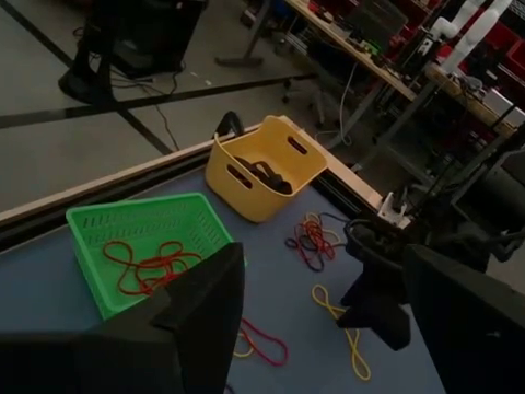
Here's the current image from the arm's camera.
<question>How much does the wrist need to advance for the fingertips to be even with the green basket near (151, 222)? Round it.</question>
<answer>Approx. 0.27 m</answer>
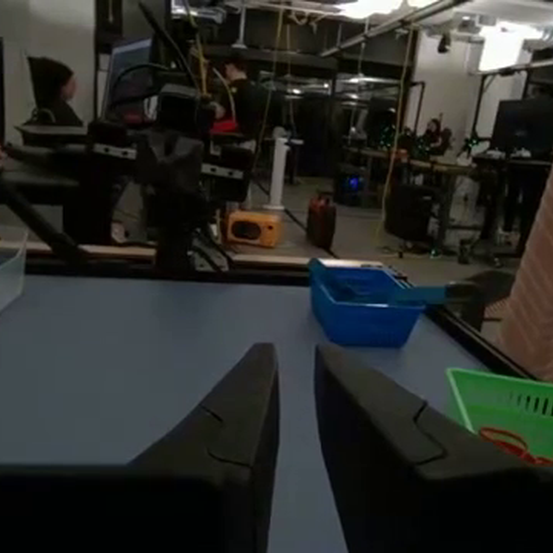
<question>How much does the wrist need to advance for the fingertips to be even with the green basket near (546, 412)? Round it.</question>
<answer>Approx. 0.25 m</answer>
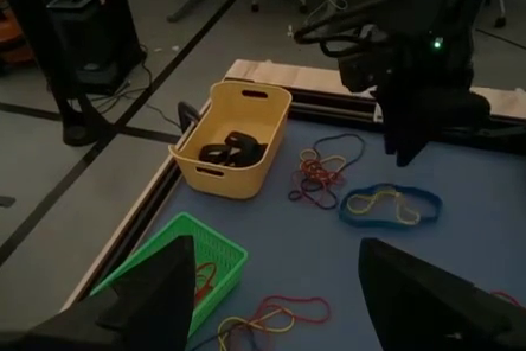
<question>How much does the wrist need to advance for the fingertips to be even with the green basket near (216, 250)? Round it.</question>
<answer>Approx. 0.33 m</answer>
